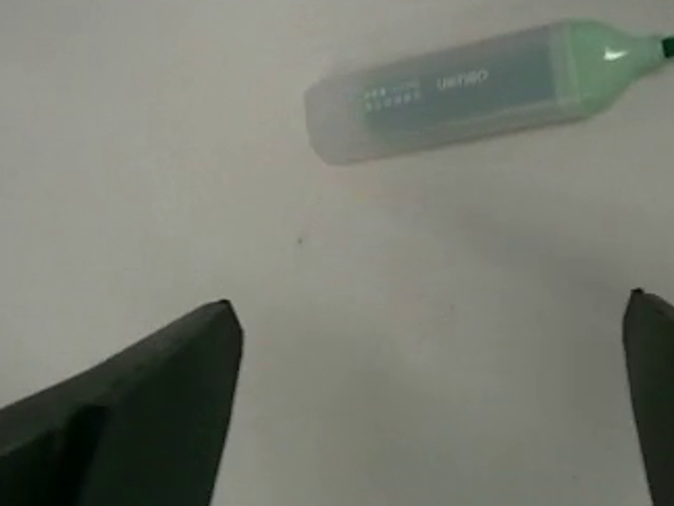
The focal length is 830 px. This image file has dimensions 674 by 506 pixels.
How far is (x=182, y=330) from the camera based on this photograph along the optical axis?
13.2cm

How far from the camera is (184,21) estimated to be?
0.857 ft

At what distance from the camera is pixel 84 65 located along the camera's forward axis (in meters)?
0.29

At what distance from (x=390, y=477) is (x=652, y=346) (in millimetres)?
126

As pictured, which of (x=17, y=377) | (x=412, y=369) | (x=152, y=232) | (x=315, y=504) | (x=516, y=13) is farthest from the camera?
(x=17, y=377)

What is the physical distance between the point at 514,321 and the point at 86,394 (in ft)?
0.43

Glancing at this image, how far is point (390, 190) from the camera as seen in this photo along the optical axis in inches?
8.96

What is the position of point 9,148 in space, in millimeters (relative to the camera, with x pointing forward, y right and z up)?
(310, -115, 37)

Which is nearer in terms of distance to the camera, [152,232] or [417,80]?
[417,80]

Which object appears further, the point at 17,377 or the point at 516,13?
the point at 17,377

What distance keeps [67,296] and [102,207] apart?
0.119 feet

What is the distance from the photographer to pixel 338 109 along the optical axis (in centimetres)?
23.0

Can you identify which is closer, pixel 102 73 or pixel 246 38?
pixel 246 38

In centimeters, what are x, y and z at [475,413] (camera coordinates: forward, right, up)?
(22.1, 3.7, -4.3)

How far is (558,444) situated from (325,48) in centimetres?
12.6

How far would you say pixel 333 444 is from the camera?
24.7cm

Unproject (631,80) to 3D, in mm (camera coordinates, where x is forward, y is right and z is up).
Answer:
(188, 70, 41)

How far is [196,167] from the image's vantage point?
0.26m

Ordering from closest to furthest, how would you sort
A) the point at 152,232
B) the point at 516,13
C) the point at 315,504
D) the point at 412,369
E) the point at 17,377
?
the point at 516,13
the point at 412,369
the point at 315,504
the point at 152,232
the point at 17,377

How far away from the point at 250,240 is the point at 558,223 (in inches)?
3.81

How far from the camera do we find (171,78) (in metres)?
0.27

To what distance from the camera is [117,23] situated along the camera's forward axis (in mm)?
276
